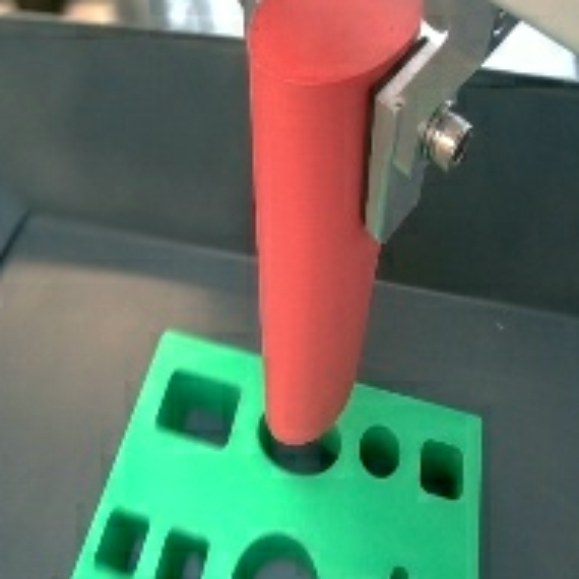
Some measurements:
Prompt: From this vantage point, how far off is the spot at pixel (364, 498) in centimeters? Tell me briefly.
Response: About 29.7 centimetres.

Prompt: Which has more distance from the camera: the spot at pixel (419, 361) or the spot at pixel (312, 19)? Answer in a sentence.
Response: The spot at pixel (419, 361) is the more distant one.

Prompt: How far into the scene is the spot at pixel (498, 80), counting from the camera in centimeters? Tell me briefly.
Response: 31.9 centimetres or so.

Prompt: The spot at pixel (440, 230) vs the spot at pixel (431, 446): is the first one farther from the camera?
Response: yes

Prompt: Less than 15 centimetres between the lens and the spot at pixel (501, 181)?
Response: no

